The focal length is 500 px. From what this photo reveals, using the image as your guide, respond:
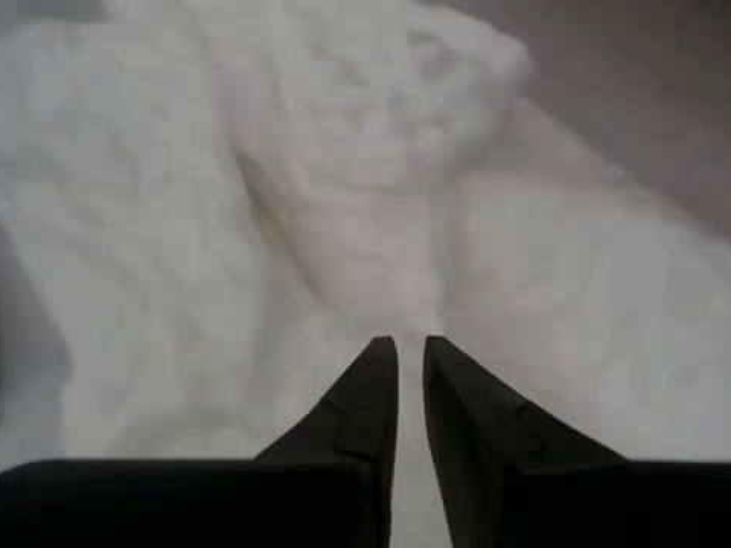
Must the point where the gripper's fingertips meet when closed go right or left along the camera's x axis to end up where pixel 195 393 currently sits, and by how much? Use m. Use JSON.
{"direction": "left", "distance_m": 0.080}

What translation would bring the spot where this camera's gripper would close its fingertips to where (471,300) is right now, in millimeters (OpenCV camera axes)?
(34, -8, 93)

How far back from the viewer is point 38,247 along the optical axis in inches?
9.67

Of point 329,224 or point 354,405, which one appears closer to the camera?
point 354,405

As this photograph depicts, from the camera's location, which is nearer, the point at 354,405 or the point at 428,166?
the point at 354,405

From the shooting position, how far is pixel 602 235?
0.20 metres

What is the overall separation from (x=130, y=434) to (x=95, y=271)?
82 millimetres

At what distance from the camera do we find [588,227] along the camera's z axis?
8.02 inches

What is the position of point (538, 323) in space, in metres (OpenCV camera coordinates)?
(0.067, 0.019, 0.193)

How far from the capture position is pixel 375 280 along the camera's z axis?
0.21 meters

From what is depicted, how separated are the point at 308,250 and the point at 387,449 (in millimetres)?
158

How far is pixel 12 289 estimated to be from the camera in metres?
0.24

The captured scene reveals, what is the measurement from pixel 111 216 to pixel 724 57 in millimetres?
299

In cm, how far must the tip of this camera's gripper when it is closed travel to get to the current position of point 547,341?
10.1

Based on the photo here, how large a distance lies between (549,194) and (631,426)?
0.10 m

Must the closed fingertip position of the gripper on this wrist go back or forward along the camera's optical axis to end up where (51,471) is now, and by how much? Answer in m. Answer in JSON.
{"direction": "back", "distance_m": 0.075}

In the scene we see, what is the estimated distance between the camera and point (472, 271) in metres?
0.21

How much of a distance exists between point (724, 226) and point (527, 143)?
3.33 inches

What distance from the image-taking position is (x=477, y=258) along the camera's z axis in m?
0.21

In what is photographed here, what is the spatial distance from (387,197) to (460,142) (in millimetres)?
43

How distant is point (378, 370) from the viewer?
8.5cm

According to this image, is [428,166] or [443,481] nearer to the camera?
[443,481]

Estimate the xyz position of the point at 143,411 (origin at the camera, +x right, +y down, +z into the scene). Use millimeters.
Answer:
(-93, 58, 206)

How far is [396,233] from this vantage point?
21.8cm

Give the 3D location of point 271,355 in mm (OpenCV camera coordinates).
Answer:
(-40, 34, 208)
